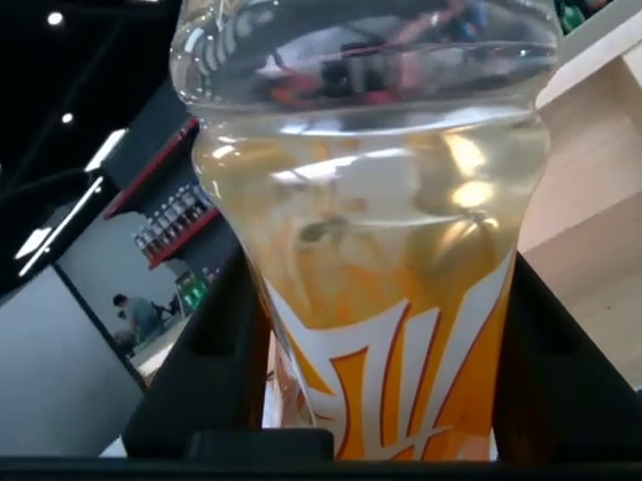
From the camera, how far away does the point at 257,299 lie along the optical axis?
9.3cm

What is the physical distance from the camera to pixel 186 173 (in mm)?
2219

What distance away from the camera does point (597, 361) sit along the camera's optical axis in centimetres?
7.6

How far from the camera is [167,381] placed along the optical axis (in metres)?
0.076

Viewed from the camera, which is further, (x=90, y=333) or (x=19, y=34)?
(x=19, y=34)

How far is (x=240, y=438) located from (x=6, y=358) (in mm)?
828

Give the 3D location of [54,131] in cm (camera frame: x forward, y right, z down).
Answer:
(339.1, -202.8, -83.0)

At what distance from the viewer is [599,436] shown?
63 millimetres

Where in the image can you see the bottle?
(377, 254)

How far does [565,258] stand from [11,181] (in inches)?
162.43

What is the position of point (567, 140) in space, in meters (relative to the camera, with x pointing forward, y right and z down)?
(0.443, 0.255, -0.103)

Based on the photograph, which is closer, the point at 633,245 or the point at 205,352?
the point at 205,352

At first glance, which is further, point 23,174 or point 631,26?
point 23,174

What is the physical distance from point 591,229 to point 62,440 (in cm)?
81.1

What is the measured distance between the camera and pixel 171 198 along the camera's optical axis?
7.459ft

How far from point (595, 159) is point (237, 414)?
0.489 meters

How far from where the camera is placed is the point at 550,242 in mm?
488

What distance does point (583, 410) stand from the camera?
6.7cm
